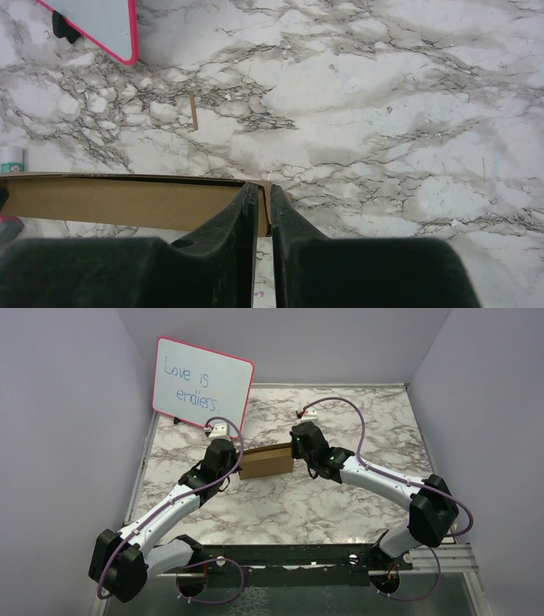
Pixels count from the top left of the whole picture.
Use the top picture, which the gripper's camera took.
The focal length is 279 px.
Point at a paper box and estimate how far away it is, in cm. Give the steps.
Position in the image: (116, 202)
Edges: (134, 226), (137, 174)
Size in pixels = sqrt((137 - 134)**2 + (226 - 174)**2) = 52 px
Real size ~ 3.4 cm
Distance = focal length * real size / size in pixels = 279 * 3.4 / 52 = 18.2 cm
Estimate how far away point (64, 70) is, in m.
0.371
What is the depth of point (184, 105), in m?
0.339
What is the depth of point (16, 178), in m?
0.197
